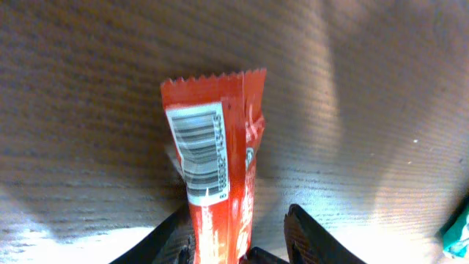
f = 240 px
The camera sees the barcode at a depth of 7 cm.
